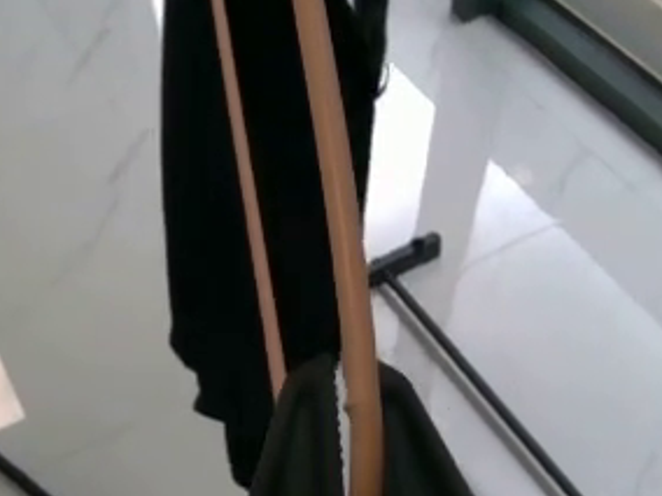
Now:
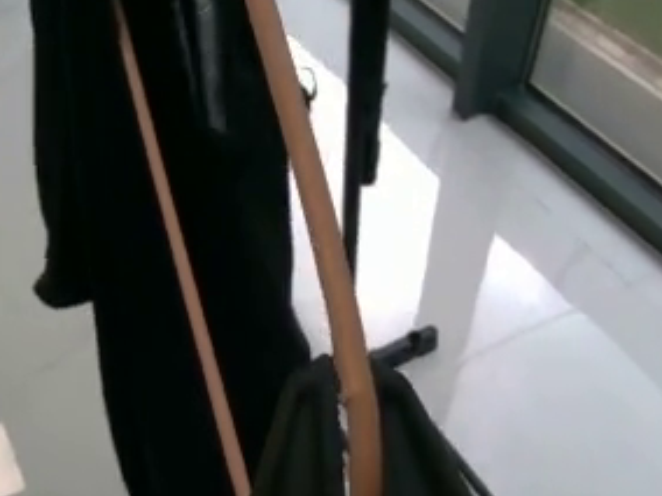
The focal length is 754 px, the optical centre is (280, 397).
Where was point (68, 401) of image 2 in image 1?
[75, 316]
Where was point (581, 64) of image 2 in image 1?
out of view
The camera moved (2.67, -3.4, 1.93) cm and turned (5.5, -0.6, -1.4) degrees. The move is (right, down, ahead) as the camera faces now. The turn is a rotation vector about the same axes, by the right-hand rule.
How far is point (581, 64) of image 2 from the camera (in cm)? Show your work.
Same point in image 1: out of view, so can't triangulate
Depth by eye ≈ 165.2 cm
